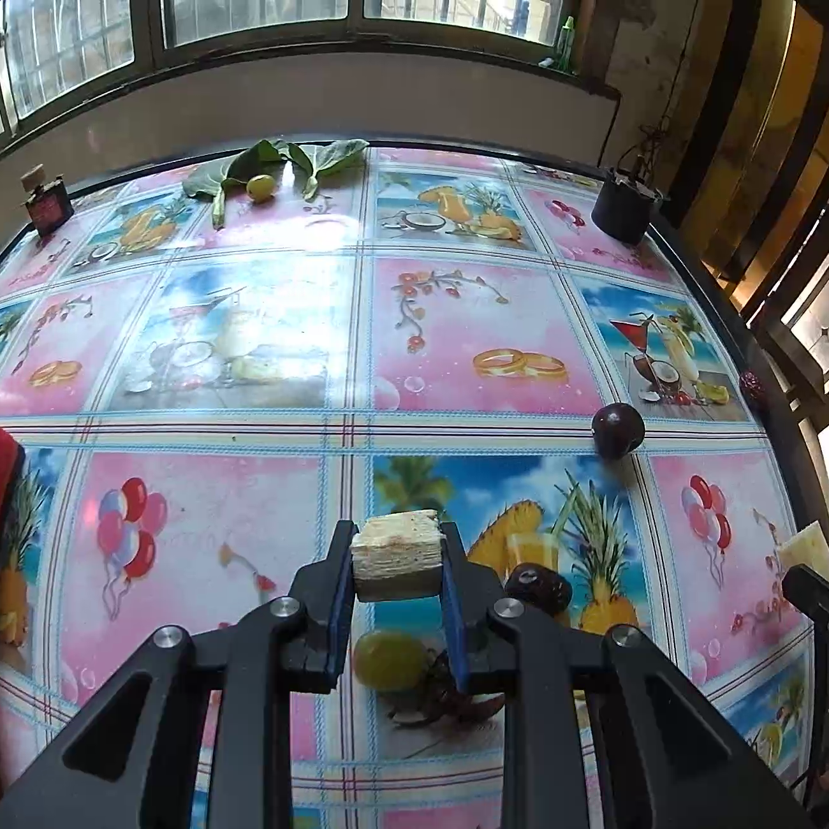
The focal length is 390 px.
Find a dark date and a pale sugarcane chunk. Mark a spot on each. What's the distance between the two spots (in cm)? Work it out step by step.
Dark date: at (537, 585), depth ≈ 13.1 cm
Pale sugarcane chunk: at (398, 552), depth ≈ 10.3 cm
Gap across the image ≈ 5.7 cm
Depth gap = 13.1 - 10.3 = 2.8 cm
Distance = √(gap across the image² + depth gap²) = √(5.7² + 2.8²) = 6.4 cm
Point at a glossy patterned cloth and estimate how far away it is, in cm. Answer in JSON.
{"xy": [273, 358], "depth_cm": 19.6}
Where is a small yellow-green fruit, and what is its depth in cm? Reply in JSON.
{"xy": [261, 186], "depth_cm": 27.8}
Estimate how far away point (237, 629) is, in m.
0.070
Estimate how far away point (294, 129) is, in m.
0.844
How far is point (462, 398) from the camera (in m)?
0.191
